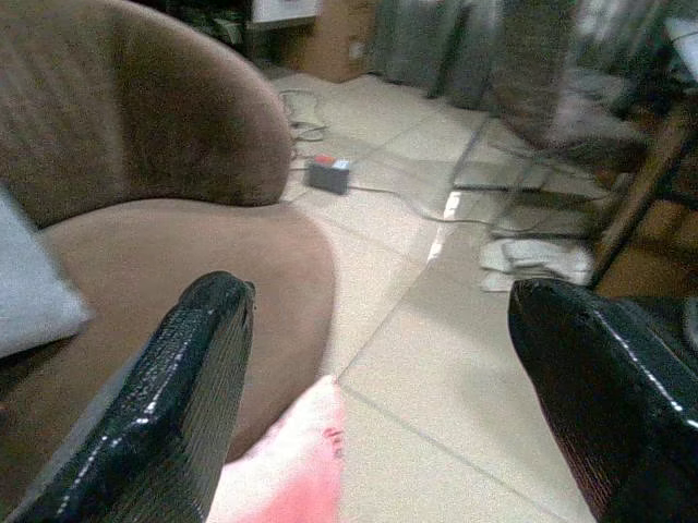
Which is at a greater distance from the camera, the spot at pixel <522, 256> or the spot at pixel <201, 219>? Comparing how far the spot at pixel <522, 256> and the spot at pixel <201, 219> are from the camera, the farther is the spot at pixel <522, 256>.
Estimate depth: the spot at pixel <432, 485>. (Unit: cm) Roughly is fine. From where the picture was taken, the spot at pixel <432, 485> is about 87cm away.
What distance is there between the spot at pixel <201, 219> and the spot at pixel <292, 259>? (Unit: cm) Roughly is fine. The 3D distance between the spot at pixel <201, 219> and the spot at pixel <292, 259> comes to 21cm.
What's the depth of the spot at pixel <292, 259> in this frame? (Unit: cm) Roughly is fine. The spot at pixel <292, 259> has a depth from the camera of 78cm.
distance camera the spot at pixel <41, 45>
(Unit: cm) Roughly is fine. The depth of the spot at pixel <41, 45> is 71cm.
Quick one: the spot at pixel <5, 343> nearer the lens than the spot at pixel <215, 321>? (Y/N) N
